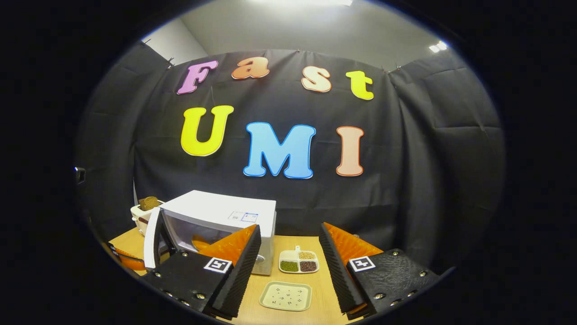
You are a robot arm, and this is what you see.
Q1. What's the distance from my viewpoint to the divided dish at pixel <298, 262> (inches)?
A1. 17.1 inches

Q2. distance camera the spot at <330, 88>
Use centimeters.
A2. 67.5 centimeters

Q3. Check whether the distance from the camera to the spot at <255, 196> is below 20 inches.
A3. No

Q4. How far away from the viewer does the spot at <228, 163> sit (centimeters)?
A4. 64.6 centimeters

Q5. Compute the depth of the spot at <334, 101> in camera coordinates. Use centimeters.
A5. 67.8 centimeters

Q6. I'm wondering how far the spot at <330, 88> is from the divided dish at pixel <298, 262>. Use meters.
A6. 0.961 meters

